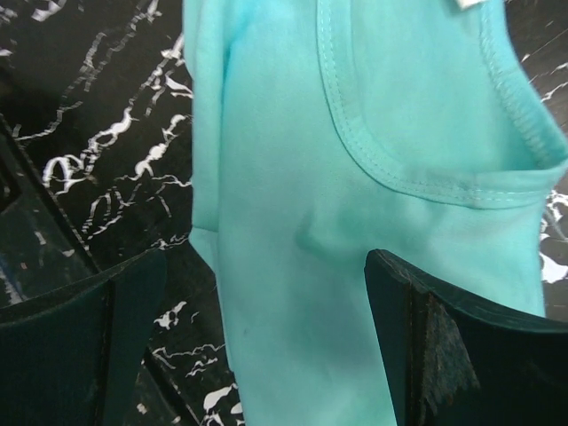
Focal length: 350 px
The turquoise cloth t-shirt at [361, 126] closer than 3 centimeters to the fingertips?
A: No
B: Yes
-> A
